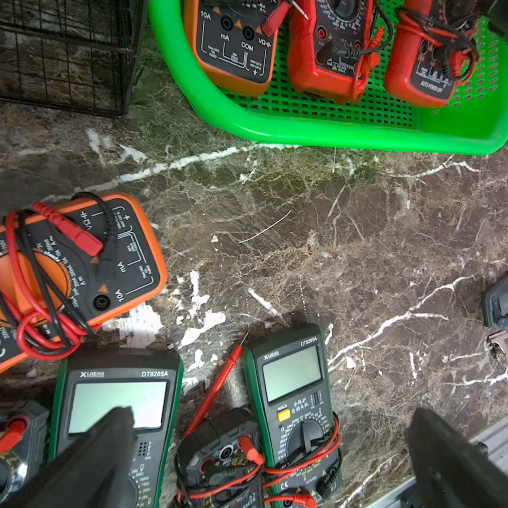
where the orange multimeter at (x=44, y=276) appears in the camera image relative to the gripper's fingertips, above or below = above
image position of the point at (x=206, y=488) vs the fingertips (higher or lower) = lower
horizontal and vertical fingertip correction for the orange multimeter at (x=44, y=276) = left by 137 millimeters / up by 0 millimeters
